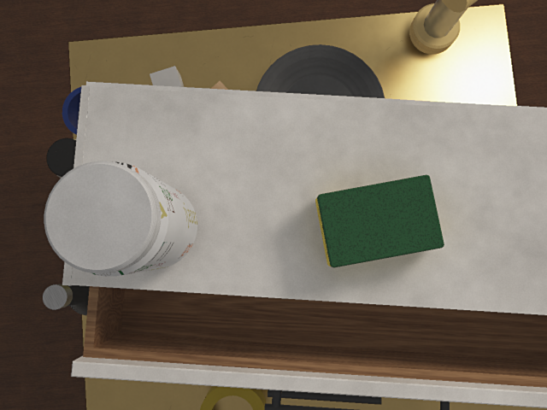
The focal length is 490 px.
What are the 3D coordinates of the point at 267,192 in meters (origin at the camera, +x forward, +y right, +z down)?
(0.398, -0.005, -0.010)

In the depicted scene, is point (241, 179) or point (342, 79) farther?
point (342, 79)

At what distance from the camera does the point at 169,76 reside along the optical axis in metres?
0.888

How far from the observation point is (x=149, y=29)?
1693mm

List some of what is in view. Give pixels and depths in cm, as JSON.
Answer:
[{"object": "jar", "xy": [118, 220], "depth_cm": 26.9}, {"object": "sponge", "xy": [379, 221], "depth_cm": 36.7}]

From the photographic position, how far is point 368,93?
3.004 feet

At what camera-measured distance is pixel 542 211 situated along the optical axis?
0.394 m

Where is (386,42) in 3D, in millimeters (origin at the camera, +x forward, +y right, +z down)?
(938, 215, -309)

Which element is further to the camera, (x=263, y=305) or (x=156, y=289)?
(x=263, y=305)

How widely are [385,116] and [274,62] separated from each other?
552mm

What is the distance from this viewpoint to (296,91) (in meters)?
0.928

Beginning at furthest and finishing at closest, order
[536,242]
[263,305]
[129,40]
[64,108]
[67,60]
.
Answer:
[67,60], [129,40], [64,108], [263,305], [536,242]

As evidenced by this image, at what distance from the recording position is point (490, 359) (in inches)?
18.51

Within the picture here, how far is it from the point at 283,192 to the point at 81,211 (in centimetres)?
17.1

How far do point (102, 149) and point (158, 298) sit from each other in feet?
0.542

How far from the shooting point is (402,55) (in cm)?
93.6

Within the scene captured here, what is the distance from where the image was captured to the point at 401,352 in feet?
1.564

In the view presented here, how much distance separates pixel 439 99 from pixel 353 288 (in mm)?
648
